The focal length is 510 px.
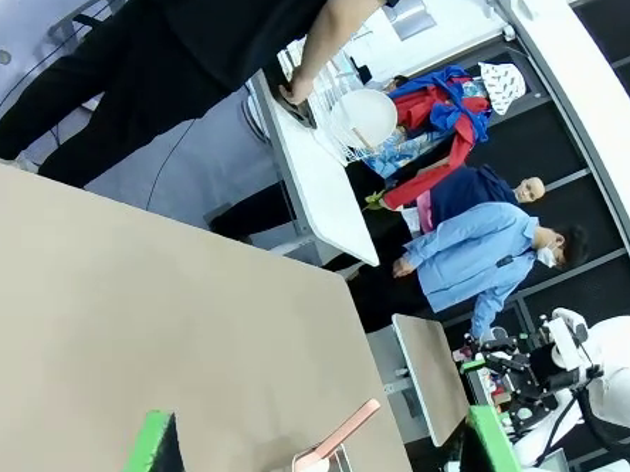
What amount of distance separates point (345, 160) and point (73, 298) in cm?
153.6

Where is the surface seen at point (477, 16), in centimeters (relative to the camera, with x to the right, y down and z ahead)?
(112.0, -154.8, 326.0)

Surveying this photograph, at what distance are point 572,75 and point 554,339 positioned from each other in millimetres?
2817

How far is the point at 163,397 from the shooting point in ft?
1.704

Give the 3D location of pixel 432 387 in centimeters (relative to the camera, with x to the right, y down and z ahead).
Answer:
(49.7, 63.7, 207.7)

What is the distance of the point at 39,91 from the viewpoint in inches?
45.88

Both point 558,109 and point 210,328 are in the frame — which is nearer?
point 210,328

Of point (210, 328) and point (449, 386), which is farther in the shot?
point (449, 386)

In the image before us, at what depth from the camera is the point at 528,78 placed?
10.156 ft

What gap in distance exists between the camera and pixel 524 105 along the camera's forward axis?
308.5cm

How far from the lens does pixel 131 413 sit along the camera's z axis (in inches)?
18.35

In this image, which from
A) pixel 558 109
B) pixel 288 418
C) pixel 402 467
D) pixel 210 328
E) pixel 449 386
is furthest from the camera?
pixel 558 109

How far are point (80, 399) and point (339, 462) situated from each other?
44.6 cm

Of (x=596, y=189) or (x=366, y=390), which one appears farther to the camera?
(x=596, y=189)

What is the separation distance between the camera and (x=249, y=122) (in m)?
3.510

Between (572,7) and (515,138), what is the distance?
3.470 feet

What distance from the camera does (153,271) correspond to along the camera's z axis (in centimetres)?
60.2

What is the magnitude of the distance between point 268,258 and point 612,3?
3.294 meters

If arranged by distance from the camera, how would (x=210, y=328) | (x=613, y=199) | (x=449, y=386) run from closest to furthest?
1. (x=210, y=328)
2. (x=449, y=386)
3. (x=613, y=199)

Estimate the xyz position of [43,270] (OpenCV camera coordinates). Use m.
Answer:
(-0.259, 0.028, 0.444)

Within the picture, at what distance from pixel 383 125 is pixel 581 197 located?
1692 mm

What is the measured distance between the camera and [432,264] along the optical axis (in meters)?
2.117

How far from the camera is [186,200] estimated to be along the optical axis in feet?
7.855
